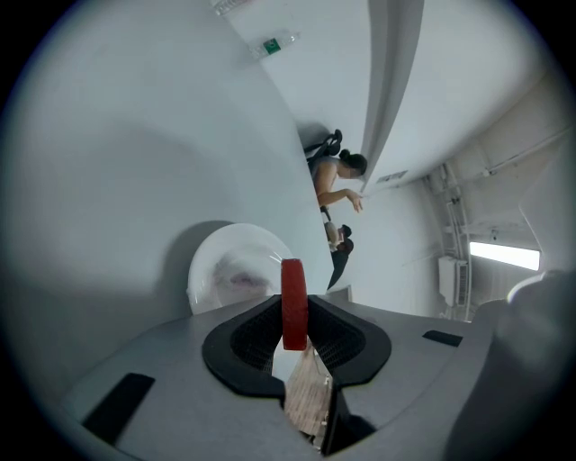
Question: closer to camera: the point at <307, 309> or the point at <346, 274>?
Answer: point at <307, 309>

Question: Order the point at <339, 133> and the point at <396, 239> by distance to the camera: which is closest?
Answer: point at <339, 133>

Question: I'd like to know which is nearer the camera: the point at <360, 277> or the point at <226, 177>.
Answer: point at <226, 177>

Question: What's the camera's distance to the point at <391, 187> (metres)? Just the number.
Answer: 2.48

